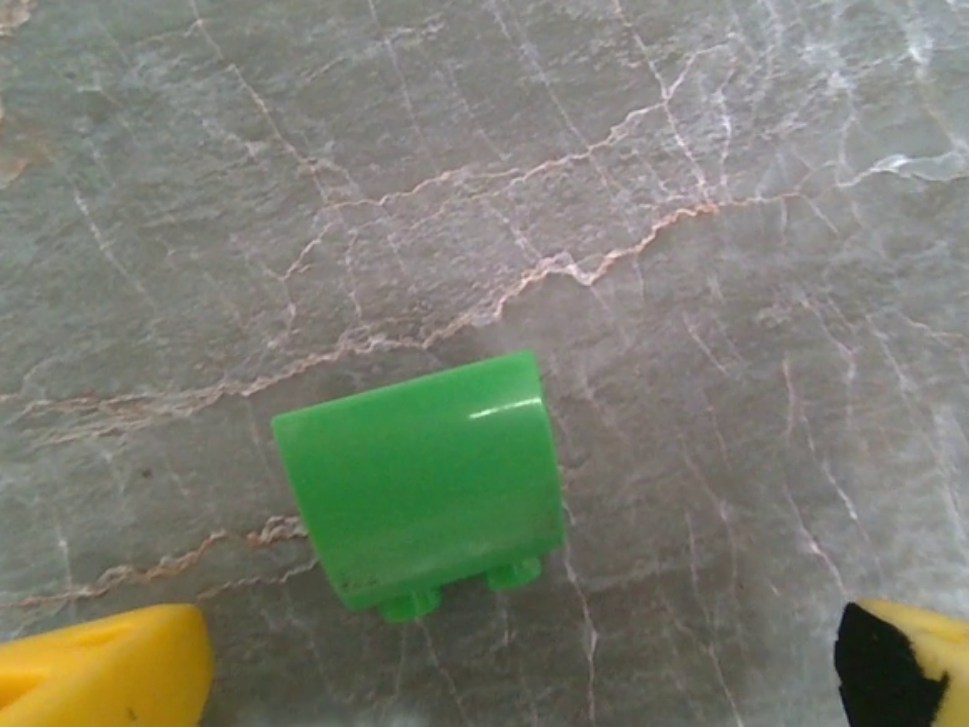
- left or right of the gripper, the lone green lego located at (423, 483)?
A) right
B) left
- B)
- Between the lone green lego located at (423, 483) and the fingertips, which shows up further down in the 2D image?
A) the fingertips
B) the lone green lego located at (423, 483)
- A)
